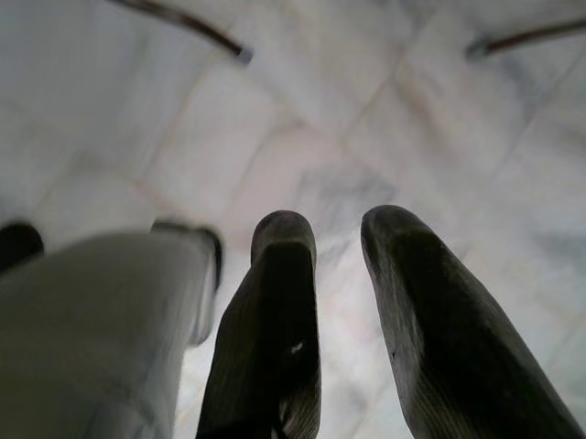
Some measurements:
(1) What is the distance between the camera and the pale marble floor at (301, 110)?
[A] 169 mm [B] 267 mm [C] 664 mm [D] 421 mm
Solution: [C]
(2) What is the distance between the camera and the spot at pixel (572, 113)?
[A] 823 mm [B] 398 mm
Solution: [A]
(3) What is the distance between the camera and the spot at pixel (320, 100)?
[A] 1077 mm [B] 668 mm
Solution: [B]
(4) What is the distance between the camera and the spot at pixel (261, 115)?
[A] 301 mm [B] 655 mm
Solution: [B]
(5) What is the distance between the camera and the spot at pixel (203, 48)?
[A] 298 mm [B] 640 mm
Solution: [B]
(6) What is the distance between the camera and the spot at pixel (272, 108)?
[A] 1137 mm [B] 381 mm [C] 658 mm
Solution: [C]
